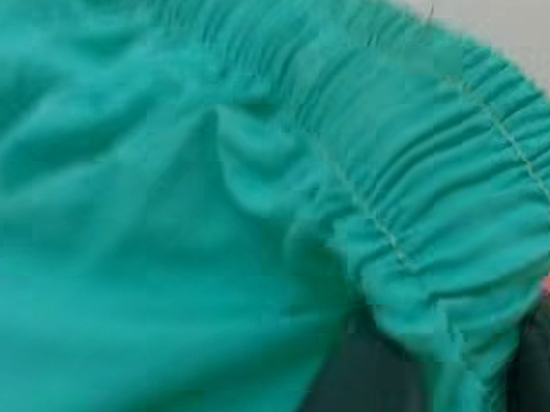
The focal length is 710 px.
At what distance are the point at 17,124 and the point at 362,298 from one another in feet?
0.215

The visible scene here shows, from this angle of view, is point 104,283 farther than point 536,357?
Yes

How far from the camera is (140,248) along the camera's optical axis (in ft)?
0.338

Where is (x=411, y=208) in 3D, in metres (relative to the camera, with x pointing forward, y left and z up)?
(0.079, -0.015, 0.000)

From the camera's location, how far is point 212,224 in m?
0.099

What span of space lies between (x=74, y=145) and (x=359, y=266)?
5.2cm

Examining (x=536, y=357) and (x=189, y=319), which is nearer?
(x=536, y=357)

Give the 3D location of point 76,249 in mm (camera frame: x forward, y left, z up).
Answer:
(107, 28, -6)

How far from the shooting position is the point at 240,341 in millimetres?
91

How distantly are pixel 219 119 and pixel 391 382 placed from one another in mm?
47

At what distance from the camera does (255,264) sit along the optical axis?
96 mm

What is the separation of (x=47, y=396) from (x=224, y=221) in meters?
0.033

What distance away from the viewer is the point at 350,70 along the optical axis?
3.61 inches

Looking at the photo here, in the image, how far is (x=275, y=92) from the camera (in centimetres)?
9.7

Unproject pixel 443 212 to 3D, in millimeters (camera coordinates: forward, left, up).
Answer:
(79, -19, -1)

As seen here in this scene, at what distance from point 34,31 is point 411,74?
6.6cm

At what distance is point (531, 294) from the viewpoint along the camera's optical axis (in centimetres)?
7.5

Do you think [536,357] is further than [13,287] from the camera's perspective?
No

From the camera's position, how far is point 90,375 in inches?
3.79

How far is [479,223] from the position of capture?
3.07 inches
